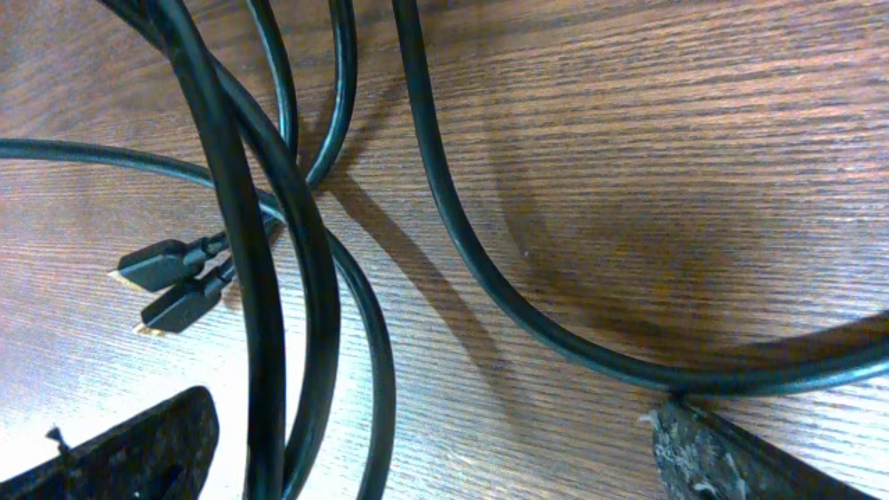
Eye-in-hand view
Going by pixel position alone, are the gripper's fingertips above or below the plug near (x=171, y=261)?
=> Below
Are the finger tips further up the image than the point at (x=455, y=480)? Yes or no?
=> Yes
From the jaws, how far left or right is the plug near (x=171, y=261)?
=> Left 8.8 centimeters
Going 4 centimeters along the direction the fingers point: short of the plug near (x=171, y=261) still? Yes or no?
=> Yes
